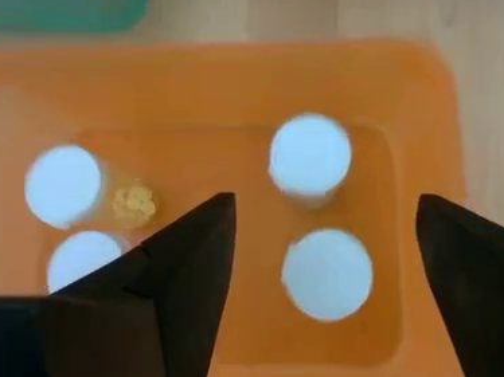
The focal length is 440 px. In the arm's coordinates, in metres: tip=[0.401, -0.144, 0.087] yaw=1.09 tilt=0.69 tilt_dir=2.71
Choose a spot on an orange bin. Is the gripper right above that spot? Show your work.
Orange bin: at (176, 112)
Where the gripper would land: (322, 235)
Gap right in the picture ≈ -0.064 m
Gap up in the picture ≈ 0.064 m
Picture right, in the arm's axes = (cos(yaw), sin(yaw)) = (cos(1.09), sin(1.09)) = (0.462, 0.887)
Picture up, in the arm's axes = (-sin(yaw), cos(yaw)) = (-0.887, 0.462)
Move = gap right × picture right + gap up × picture up = -0.064 × (0.462, 0.887) + 0.064 × (-0.887, 0.462) = (-0.086, -0.027) m
Goal = tip + move = (0.401, -0.144) + (-0.086, -0.027) = (0.315, -0.171) m
Length of the move = √((-0.086)² + (-0.027)²) = 0.090 m
Lined up (within 0.02 m)? 0.090 ≥ 0.02, so no
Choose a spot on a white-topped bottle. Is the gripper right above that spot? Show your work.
White-topped bottle: at (311, 146)
Where the gripper would land: (322, 235)
Gap right in the picture ≈ -0.002 m
Gap up in the picture ≈ 0.028 m
Picture right, in the arm's axes = (cos(yaw), sin(yaw)) = (cos(1.09), sin(1.09)) = (0.462, 0.887)
Picture up, in the arm's axes = (-sin(yaw), cos(yaw)) = (-0.887, 0.462)
Move = gap right × picture right + gap up × picture up = -0.002 × (0.462, 0.887) + 0.028 × (-0.887, 0.462) = (-0.026, 0.011) m
Goal = tip + move = (0.401, -0.144) + (-0.026, 0.011) = (0.375, -0.133) m
Length of the move = √((-0.026)² + 0.011²) = 0.028 m
Lined up (within 0.02 m)? 0.028 ≥ 0.02, so no
